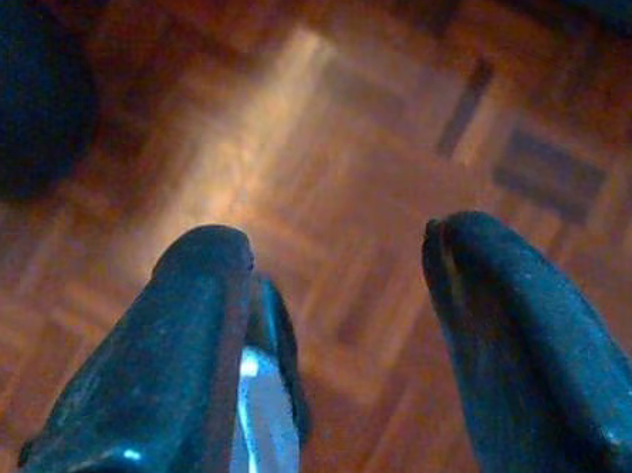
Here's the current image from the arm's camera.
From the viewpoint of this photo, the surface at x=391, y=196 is 67.5 cm away.
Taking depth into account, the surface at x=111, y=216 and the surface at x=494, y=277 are 66.4 cm apart.
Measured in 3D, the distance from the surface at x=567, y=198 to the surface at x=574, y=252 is 6.5 cm.
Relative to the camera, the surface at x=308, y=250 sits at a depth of 67.6 cm.
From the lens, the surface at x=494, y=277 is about 7.4 cm away.
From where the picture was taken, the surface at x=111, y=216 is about 68.3 cm away.
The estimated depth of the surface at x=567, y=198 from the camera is 67.4 cm.
